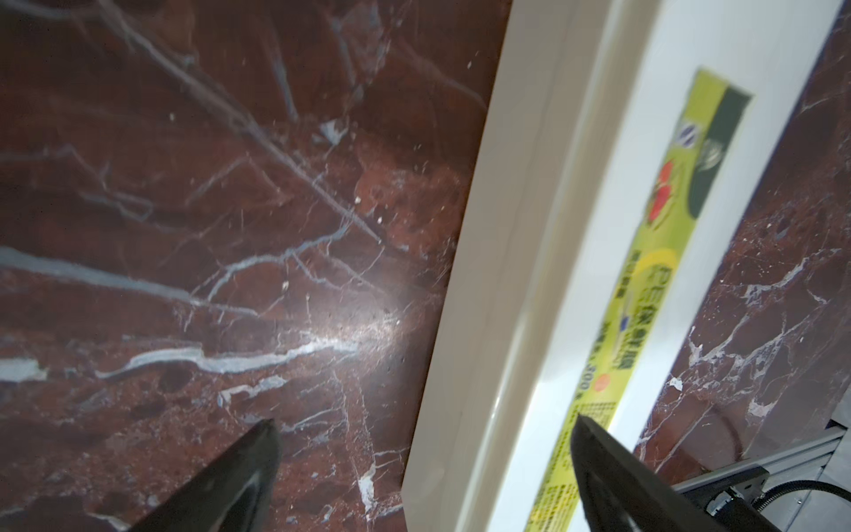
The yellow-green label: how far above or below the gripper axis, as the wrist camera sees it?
Up 88mm.
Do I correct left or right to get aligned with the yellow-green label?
Right.
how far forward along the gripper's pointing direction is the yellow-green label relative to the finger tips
44mm.
